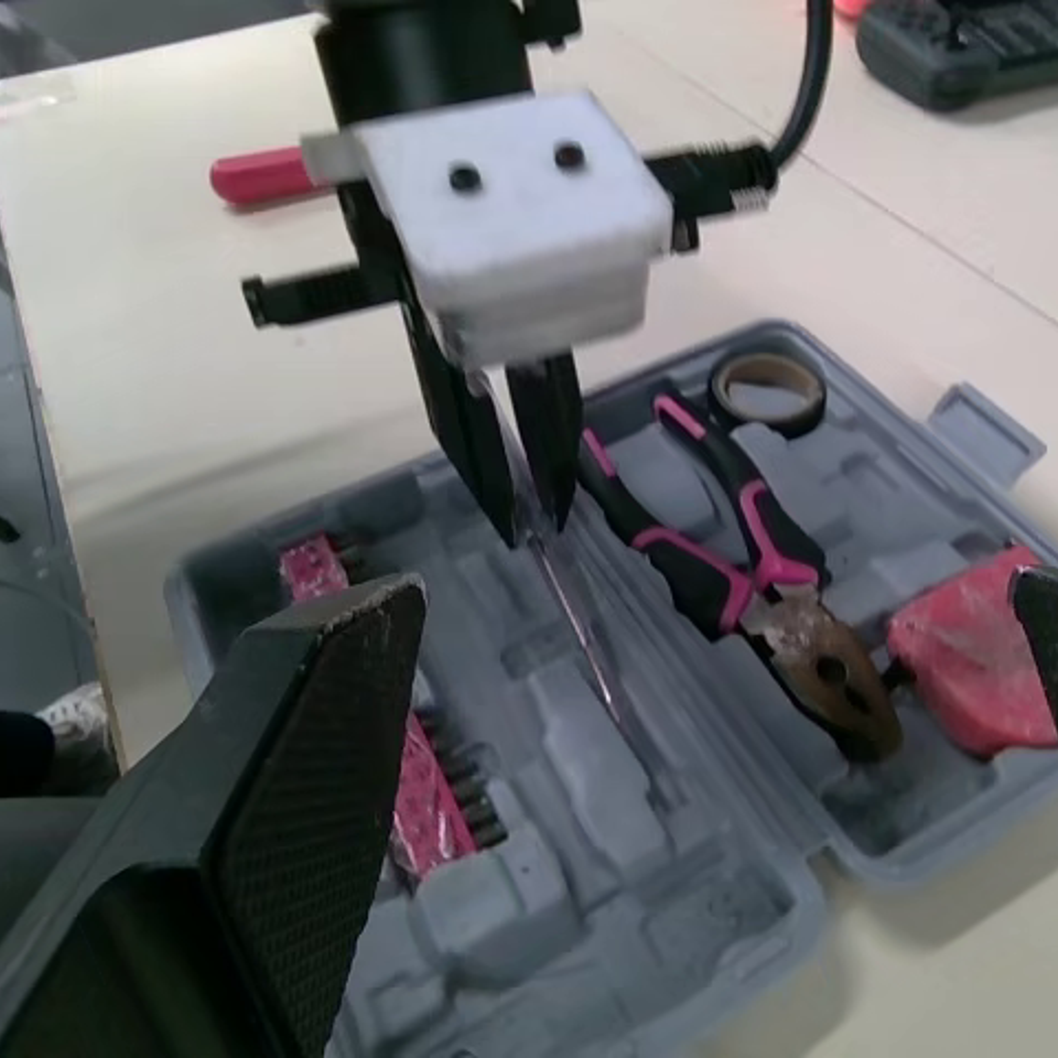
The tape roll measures 1.8 in across.
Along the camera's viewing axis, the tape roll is 13.5 in out.
